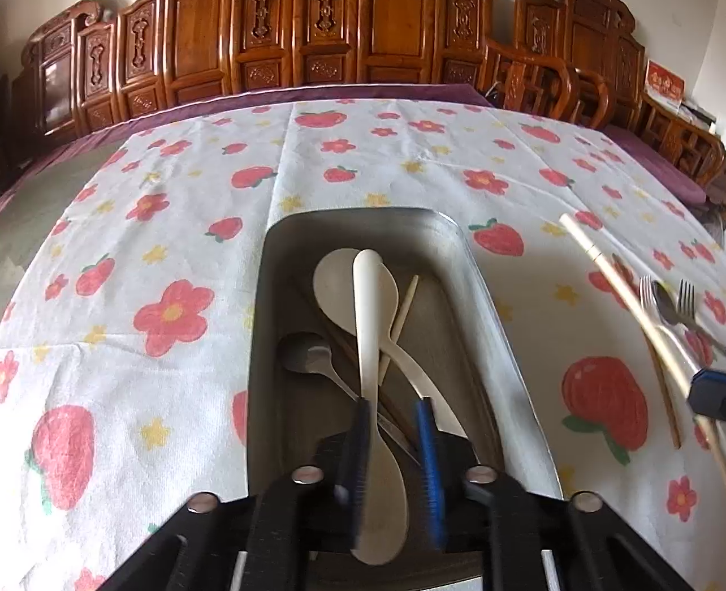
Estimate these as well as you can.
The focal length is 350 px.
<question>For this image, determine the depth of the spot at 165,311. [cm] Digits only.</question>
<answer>23.6</answer>
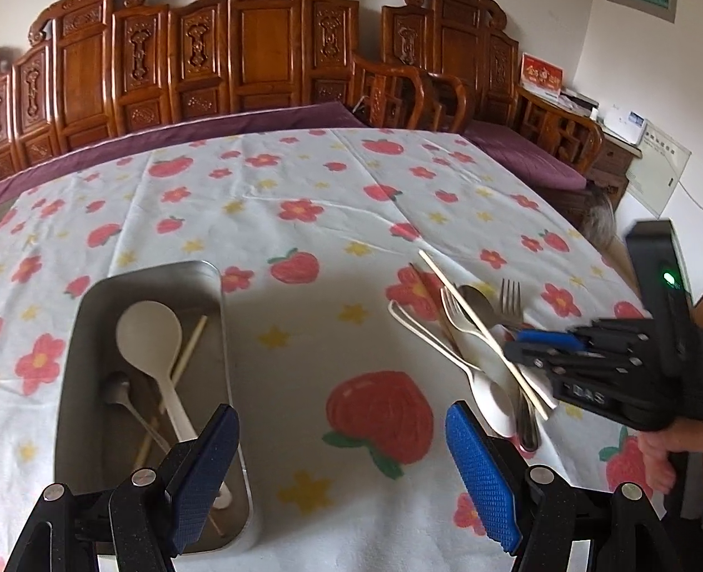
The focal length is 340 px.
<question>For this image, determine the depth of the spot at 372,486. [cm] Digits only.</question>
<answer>19.5</answer>
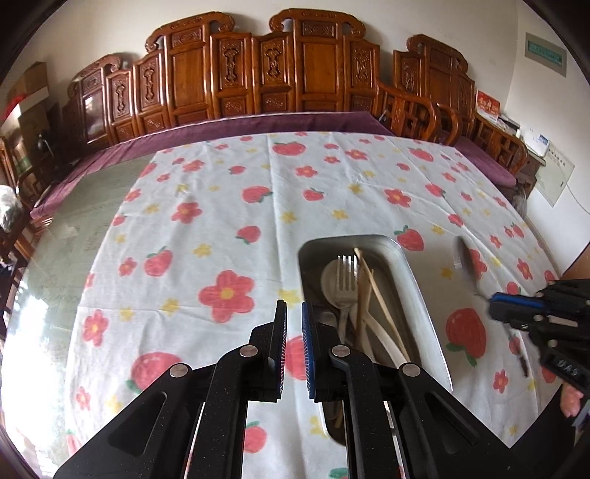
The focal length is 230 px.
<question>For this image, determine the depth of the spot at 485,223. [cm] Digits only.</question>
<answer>36.6</answer>
